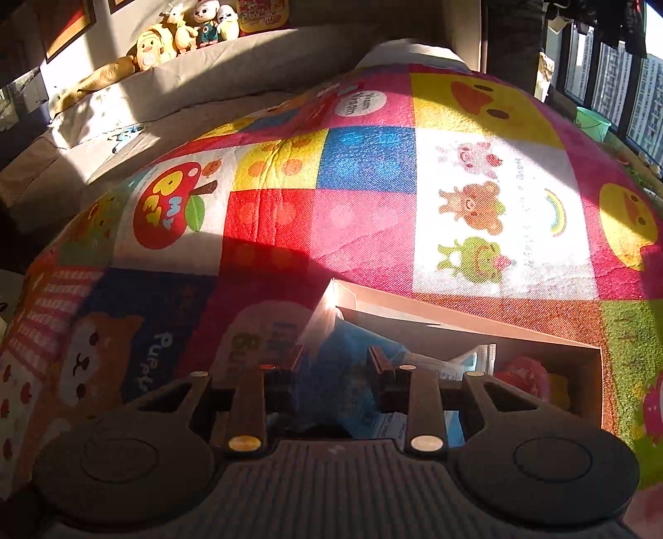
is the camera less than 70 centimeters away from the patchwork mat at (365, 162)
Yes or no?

Yes.

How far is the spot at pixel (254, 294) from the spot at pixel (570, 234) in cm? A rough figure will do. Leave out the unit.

34

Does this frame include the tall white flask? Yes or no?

No.

